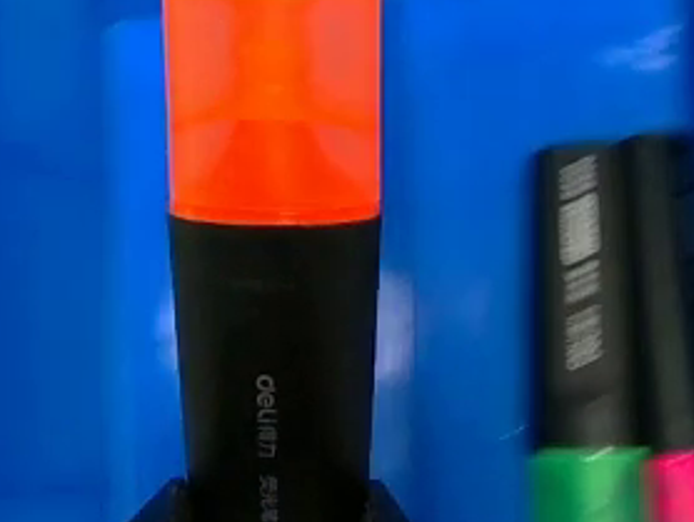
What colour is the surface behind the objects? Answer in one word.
Blue
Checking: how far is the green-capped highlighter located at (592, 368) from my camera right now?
218 millimetres.
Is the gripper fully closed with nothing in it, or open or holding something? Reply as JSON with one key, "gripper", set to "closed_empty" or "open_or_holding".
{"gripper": "open_or_holding"}
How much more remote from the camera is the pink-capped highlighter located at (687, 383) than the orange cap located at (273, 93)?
103 millimetres.
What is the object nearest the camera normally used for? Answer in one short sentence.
It is used for marking or highlighting text on paper.
